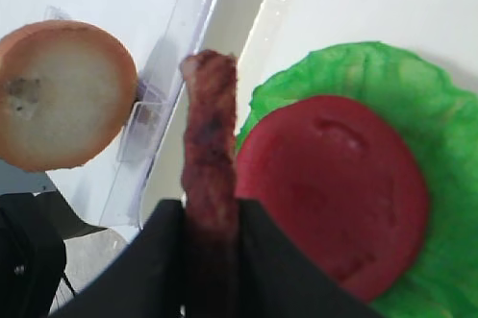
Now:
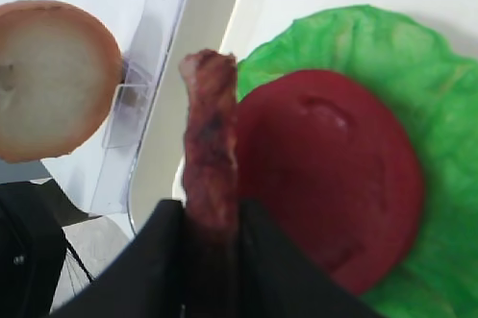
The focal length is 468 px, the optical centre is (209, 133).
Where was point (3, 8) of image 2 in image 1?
[34, 26]
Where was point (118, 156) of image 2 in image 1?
[129, 169]
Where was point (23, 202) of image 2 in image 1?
[25, 213]
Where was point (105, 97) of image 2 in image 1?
[120, 113]
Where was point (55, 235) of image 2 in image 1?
[56, 247]
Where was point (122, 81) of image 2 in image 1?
[137, 99]
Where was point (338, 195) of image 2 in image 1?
[348, 210]
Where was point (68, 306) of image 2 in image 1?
on the gripper
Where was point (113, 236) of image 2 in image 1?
[96, 255]
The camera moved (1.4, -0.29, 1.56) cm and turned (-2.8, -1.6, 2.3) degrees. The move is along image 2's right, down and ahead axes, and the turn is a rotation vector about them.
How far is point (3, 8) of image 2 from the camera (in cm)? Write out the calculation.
In image 1: (34, 26)
Lens distortion: small
Without the rotation = (34, 26) rotated by (2.8, 1.6, -2.3) degrees = (42, 10)
Disparity in x = 42 − 3 = 39 px
Pixels from centre = 42 − 209 = -167 px
Depth = (focal length × move right − pixels from centre × move ahead) ÷ disparity = (468 × 1.4 − (-167) × 1.56) ÷ 39 = (655.2 − (-260.52)) ÷ 39 = 915.72 ÷ 39 = 23.5 cm
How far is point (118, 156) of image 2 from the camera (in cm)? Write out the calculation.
In image 1: (129, 169)
Lens distortion: small
Without the rotation = (129, 169) rotated by (2.8, 1.6, -2.3) degrees = (144, 149)
Disparity in x = 144 − 118 = 26 px
Pixels from centre = 144 − 209 = -65 px
Depth = (focal length × move right − pixels from centre × move ahead) ÷ disparity = (468 × 1.4 − (-65) × 1.56) ÷ 26 = (655.2 − (-101.4)) ÷ 26 = 756.6 ÷ 26 = 29.1 cm
